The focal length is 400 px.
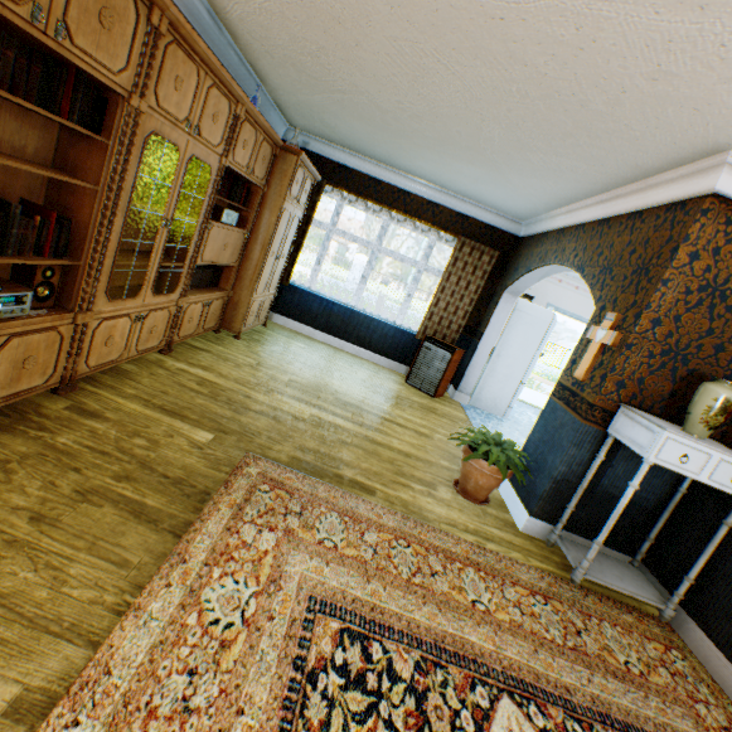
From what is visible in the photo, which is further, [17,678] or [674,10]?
[674,10]

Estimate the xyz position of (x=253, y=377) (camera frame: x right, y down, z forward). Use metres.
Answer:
(-1.26, 0.12, 4.49)

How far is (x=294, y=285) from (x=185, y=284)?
3386 mm

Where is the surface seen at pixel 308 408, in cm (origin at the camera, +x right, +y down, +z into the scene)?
(-62, 45, 427)

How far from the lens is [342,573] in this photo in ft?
7.39

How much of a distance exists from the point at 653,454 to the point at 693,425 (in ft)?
1.44

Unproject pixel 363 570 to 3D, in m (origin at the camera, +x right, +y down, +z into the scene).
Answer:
(-0.02, 1.16, 2.36)

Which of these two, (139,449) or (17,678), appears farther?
(139,449)

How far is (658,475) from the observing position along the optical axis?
3.46 m

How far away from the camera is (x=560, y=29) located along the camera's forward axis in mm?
2208

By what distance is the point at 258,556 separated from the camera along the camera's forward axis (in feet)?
6.99

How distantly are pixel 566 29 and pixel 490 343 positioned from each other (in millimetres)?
5089

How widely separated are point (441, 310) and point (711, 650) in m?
5.26

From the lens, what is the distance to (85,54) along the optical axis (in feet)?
6.32

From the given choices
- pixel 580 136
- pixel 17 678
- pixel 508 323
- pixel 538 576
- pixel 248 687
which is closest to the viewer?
pixel 17 678

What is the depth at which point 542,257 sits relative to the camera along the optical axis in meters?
5.58

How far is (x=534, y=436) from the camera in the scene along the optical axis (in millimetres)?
3990

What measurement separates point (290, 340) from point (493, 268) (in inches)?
146

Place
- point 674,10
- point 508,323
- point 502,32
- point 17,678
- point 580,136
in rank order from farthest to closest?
point 508,323 > point 580,136 > point 502,32 > point 674,10 > point 17,678

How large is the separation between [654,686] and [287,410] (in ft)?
10.6

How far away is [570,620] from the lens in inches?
106

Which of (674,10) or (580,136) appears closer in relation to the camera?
(674,10)

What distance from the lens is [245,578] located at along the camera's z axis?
1.97m
